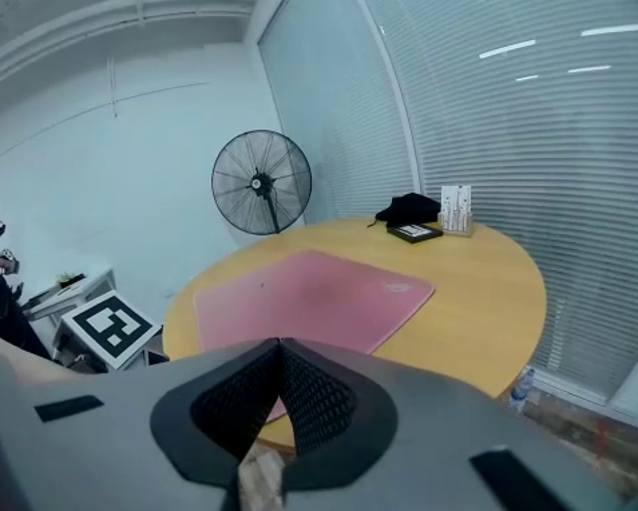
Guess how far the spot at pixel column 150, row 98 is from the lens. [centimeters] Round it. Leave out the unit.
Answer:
100
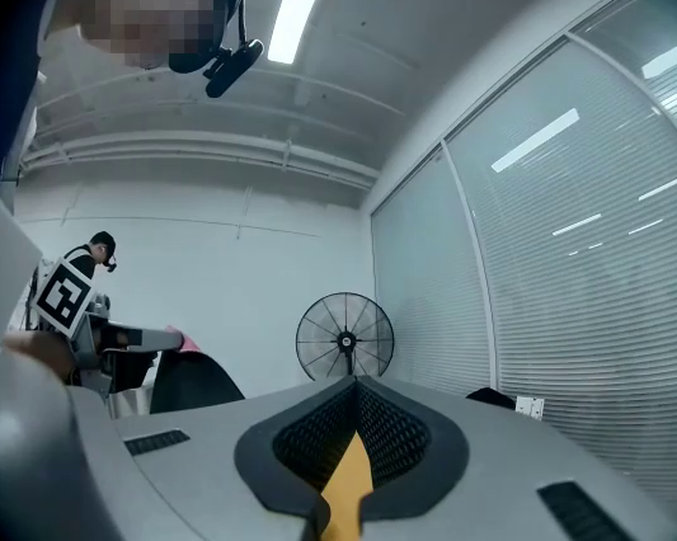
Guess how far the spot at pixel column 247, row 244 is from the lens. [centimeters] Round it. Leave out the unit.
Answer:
175
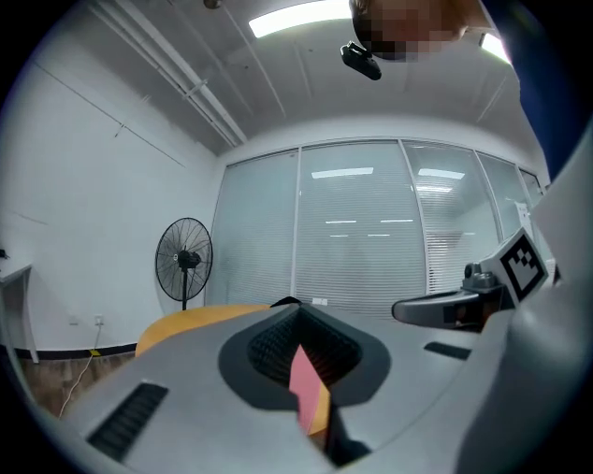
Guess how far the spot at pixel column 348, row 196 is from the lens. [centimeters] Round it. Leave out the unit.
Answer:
115
